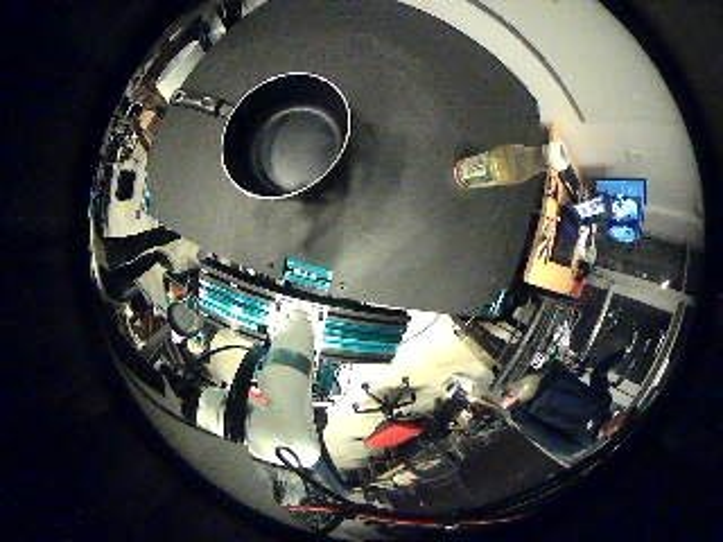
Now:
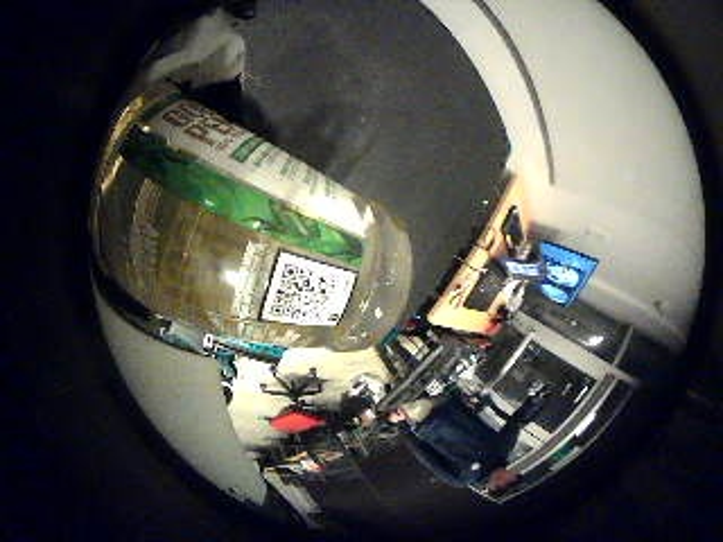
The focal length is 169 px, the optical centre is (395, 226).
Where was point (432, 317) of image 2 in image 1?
[528, 275]
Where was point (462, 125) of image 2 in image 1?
[496, 94]
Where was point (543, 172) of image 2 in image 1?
[571, 114]
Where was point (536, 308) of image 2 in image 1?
[609, 259]
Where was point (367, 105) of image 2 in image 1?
[429, 95]
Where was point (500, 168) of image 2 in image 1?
[537, 122]
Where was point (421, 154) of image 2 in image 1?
[480, 123]
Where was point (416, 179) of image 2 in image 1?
[485, 143]
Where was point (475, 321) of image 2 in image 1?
[563, 279]
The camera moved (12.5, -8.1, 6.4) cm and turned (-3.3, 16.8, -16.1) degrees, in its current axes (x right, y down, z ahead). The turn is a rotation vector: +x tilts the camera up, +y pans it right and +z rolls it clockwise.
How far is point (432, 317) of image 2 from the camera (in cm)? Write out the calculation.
Match in image 1: (528, 275)
Lens distortion: too large to triangulate
Depth ≈ 57.1 cm
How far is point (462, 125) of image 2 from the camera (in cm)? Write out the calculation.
Match in image 1: (496, 94)
Lens distortion: too large to triangulate
Depth ≈ 41.1 cm
